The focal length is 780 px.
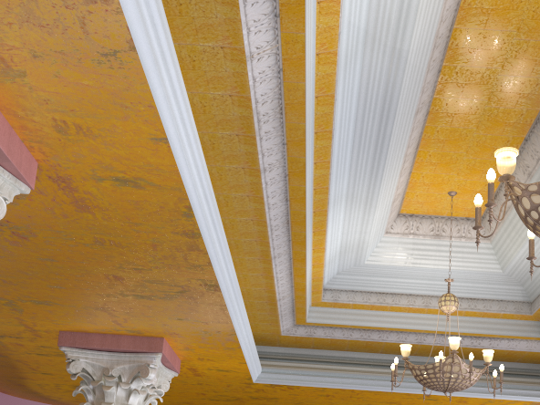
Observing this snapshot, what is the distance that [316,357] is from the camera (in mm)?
10020

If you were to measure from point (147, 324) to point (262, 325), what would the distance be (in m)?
2.13

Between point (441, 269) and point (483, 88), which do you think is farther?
point (441, 269)

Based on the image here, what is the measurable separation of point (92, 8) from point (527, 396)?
782cm

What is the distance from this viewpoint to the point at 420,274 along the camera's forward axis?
29.3 ft

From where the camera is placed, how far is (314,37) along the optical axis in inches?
179

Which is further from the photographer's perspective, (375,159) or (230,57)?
(375,159)

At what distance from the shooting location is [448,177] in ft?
25.6

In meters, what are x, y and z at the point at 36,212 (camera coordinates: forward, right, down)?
(4.93, -1.43, 0.07)

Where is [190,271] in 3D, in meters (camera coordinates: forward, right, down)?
(5.73, -0.58, 0.50)

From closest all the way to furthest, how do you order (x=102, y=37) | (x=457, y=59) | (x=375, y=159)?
(x=102, y=37)
(x=457, y=59)
(x=375, y=159)

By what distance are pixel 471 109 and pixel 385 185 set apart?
3.25 feet

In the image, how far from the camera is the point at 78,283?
6.23 meters

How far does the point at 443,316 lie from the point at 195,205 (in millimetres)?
5255

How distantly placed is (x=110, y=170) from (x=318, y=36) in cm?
134

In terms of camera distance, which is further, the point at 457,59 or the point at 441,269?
the point at 441,269

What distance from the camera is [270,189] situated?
5.74 meters

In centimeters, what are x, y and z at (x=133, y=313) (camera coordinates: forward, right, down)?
(693, -121, 98)

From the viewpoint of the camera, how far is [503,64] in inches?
239

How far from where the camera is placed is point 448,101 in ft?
21.7

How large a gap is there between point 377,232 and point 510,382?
2.80 metres

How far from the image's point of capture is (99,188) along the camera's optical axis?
14.9 ft

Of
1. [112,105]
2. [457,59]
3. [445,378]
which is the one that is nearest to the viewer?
[112,105]
